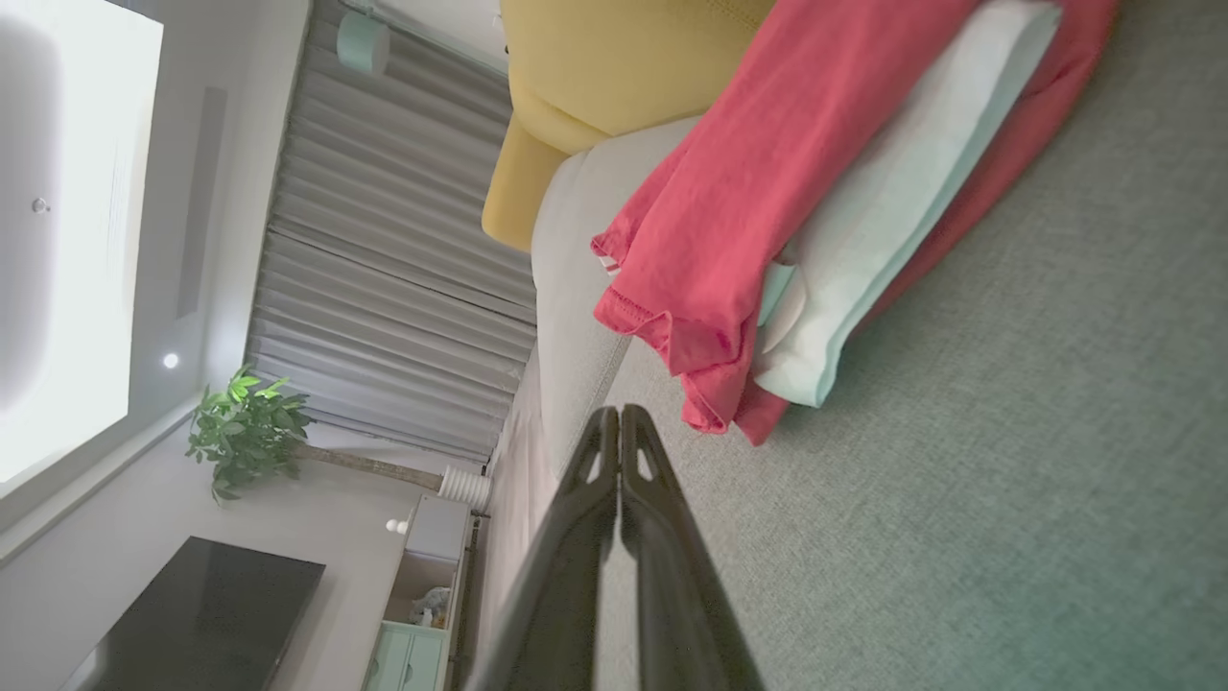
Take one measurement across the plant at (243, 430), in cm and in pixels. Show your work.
Real size ≈ 71.5 cm
Edge pixels: (188, 450), (301, 410)
Size in the image = √((301 − 188)² + (450 − 410)²) = 120 px
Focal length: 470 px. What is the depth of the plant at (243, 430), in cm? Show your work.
Distance from the camera = focal length × real size / size in the image = 470 × 71.5 / 120 = 280.0 cm
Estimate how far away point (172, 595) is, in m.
2.172
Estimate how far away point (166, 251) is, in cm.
276.2
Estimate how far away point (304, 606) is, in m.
2.387
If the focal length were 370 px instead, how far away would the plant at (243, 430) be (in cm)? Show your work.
Distance from the camera = focal length × real size / size in the image = 370 × 71.5 / 120 = 220.5 cm
